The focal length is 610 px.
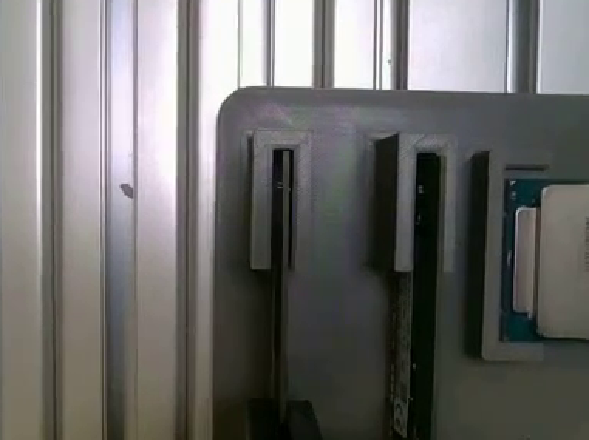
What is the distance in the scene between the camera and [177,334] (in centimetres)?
18.1

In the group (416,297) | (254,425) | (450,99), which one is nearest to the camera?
(254,425)

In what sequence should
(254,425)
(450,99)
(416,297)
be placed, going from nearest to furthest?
(254,425) → (416,297) → (450,99)

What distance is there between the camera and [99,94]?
177mm

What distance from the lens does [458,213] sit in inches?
7.02

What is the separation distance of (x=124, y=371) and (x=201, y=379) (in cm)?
2.4

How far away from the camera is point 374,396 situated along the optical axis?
0.585 feet

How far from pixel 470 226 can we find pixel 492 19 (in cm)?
6.3

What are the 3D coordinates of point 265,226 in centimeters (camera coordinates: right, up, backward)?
(-0.8, -0.2, -15.4)

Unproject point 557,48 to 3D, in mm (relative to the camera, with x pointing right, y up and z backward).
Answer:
(78, 52, -192)

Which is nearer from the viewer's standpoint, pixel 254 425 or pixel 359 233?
pixel 254 425

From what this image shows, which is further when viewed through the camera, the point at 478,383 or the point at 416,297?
the point at 478,383

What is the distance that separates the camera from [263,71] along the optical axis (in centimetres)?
18.3

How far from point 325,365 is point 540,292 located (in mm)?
61

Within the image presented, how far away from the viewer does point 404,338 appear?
0.166m

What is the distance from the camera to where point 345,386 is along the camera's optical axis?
17.7cm

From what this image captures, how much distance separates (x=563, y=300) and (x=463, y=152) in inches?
1.91

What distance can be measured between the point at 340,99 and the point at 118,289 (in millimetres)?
87

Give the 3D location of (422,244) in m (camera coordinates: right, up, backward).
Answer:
(0.032, -0.006, -0.157)

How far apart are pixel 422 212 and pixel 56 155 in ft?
0.348

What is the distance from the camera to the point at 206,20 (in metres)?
0.180

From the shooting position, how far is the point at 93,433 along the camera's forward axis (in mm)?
179
